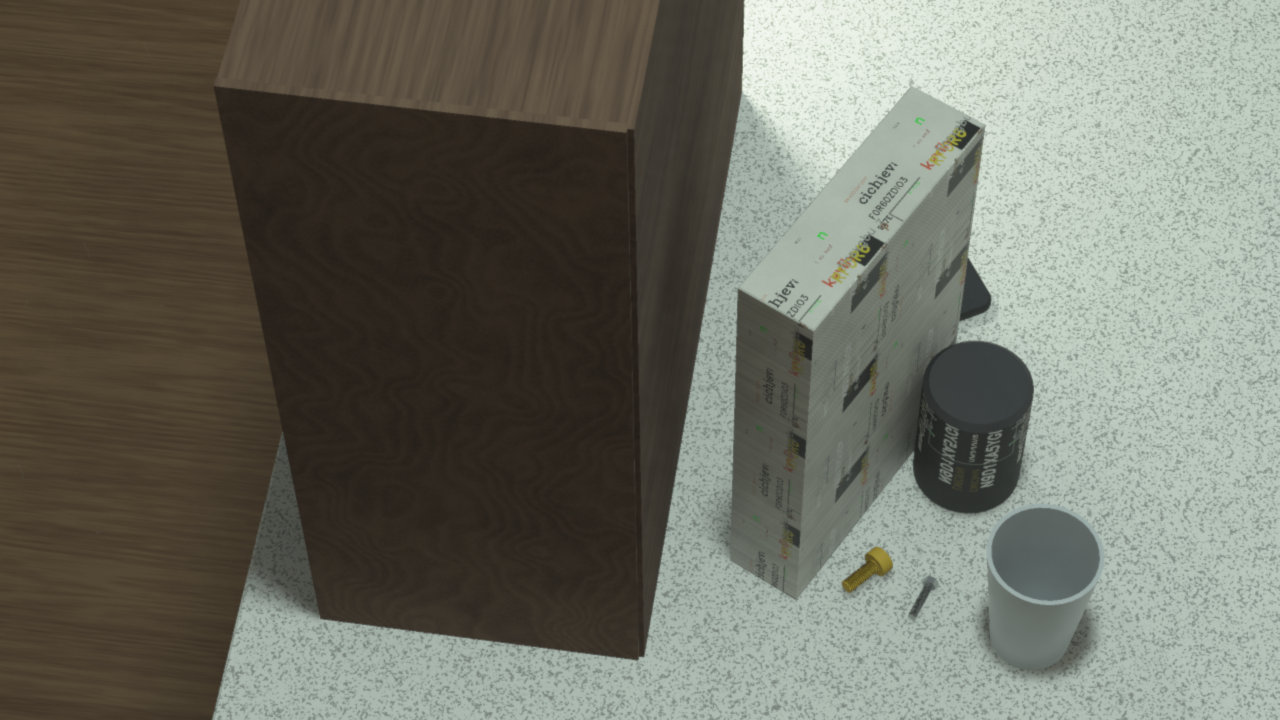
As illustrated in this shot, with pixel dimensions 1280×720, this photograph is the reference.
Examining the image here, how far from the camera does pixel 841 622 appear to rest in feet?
6.57

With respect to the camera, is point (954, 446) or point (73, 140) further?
point (73, 140)

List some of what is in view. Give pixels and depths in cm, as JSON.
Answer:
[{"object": "can", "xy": [972, 426], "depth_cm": 196.0}]

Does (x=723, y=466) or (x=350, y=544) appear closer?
(x=350, y=544)

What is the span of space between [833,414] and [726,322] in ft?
0.94

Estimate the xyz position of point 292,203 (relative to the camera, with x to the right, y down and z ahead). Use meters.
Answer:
(-0.189, -0.085, 1.620)

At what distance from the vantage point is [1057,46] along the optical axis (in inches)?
90.00

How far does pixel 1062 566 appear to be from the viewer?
1.96m

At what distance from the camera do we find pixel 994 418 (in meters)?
1.96

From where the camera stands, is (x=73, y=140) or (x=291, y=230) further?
(x=73, y=140)

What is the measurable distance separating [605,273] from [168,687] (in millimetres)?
1213

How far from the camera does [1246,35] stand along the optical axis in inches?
90.17

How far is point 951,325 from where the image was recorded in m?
2.00

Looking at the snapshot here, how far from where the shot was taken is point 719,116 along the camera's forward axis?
207.3cm

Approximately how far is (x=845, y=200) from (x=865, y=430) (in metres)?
0.20

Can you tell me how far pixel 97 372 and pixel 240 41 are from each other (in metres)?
1.40

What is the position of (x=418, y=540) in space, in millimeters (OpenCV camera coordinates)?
(-141, 115, 1899)

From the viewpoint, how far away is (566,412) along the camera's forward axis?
5.741ft
